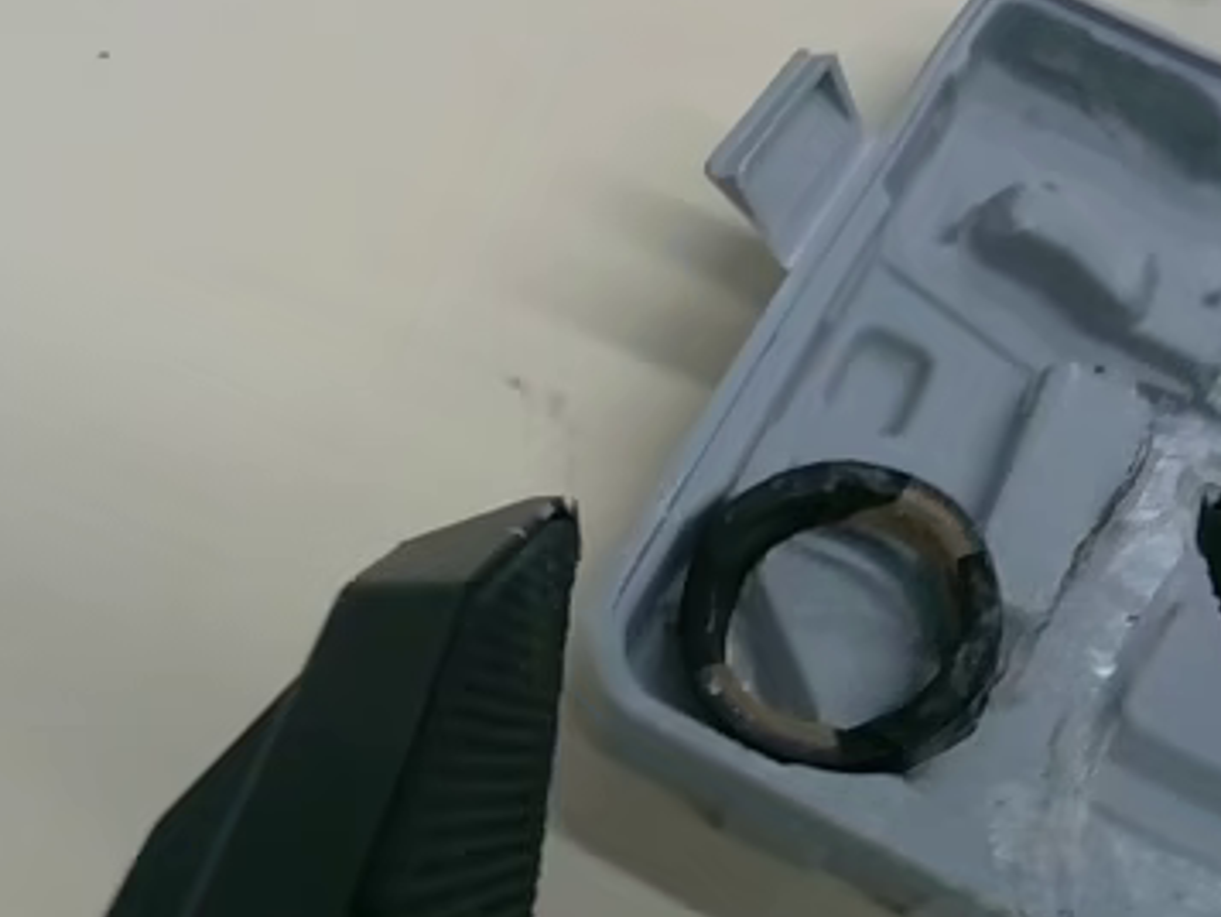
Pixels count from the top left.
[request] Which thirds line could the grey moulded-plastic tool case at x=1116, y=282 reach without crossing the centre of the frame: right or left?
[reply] right
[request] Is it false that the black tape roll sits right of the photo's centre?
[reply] no
